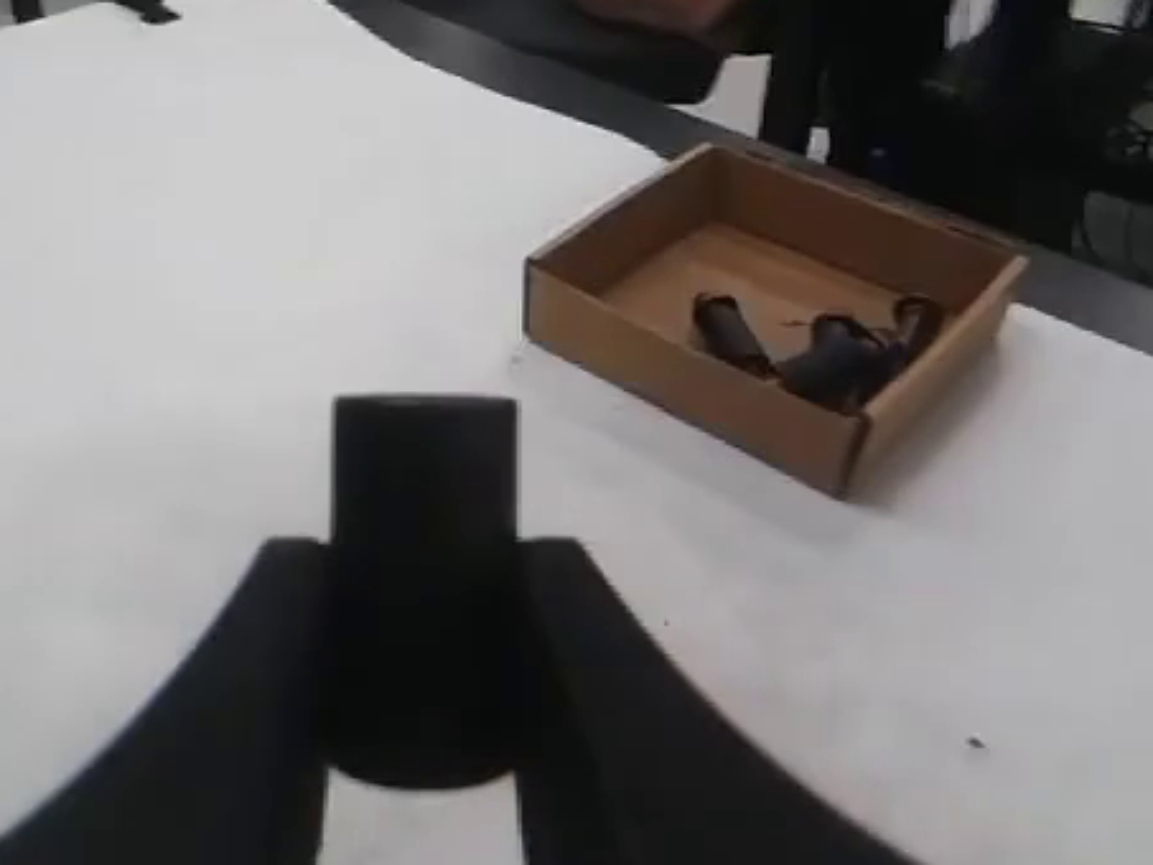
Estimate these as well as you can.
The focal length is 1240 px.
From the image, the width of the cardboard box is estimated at 161 mm.
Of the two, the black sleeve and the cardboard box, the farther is the cardboard box.
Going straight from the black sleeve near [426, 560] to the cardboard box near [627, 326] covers 398 mm.
